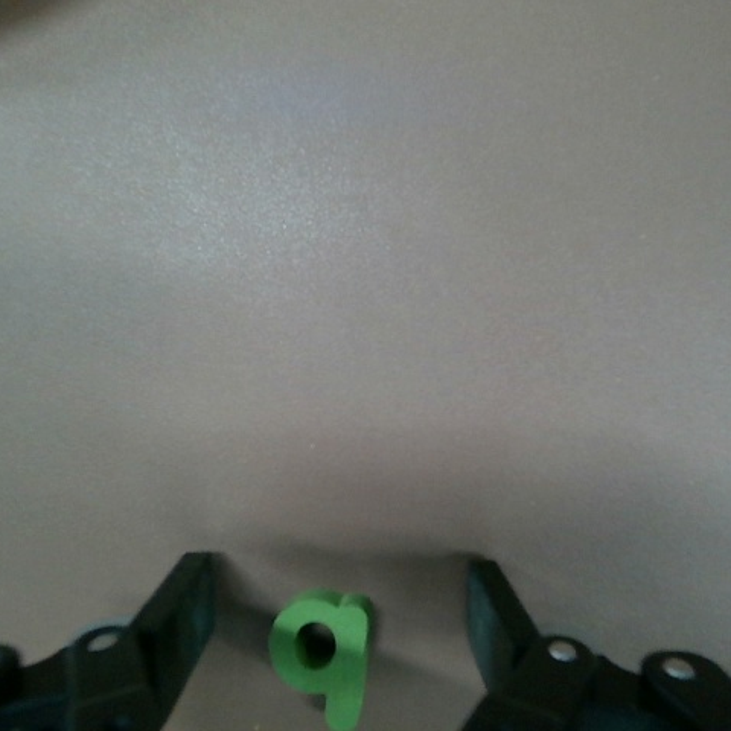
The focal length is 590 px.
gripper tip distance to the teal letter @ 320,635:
1.6 cm
